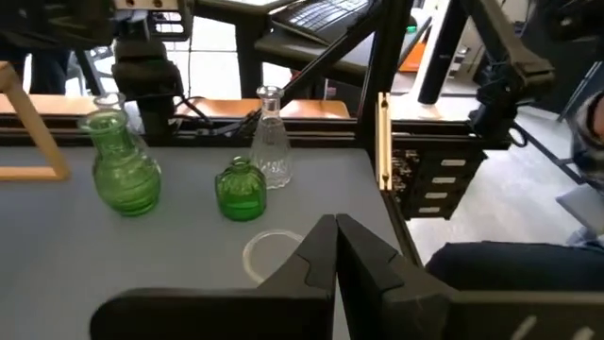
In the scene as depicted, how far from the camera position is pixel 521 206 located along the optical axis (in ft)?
5.44

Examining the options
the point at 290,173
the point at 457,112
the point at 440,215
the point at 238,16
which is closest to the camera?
the point at 290,173

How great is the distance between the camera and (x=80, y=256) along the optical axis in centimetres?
35.4

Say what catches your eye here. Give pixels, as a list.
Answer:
- clear vase (271,250)

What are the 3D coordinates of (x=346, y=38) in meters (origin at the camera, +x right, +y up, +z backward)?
(0.060, 0.191, -0.432)

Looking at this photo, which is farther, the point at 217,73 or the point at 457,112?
the point at 217,73

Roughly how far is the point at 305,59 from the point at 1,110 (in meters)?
0.60

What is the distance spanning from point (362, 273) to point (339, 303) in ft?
0.95

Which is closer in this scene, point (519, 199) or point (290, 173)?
point (290, 173)

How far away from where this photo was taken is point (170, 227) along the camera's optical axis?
1.295 feet

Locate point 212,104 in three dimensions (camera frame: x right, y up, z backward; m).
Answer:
(-0.188, 0.141, -0.624)

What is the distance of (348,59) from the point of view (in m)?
0.71

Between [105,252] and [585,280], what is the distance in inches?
28.00

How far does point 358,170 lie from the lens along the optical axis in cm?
50.8

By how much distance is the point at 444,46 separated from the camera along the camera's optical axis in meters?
1.71

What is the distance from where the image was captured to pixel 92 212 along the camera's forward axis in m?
0.40

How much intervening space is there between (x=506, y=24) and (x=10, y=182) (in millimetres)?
804

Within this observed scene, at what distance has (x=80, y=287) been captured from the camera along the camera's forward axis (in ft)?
1.07
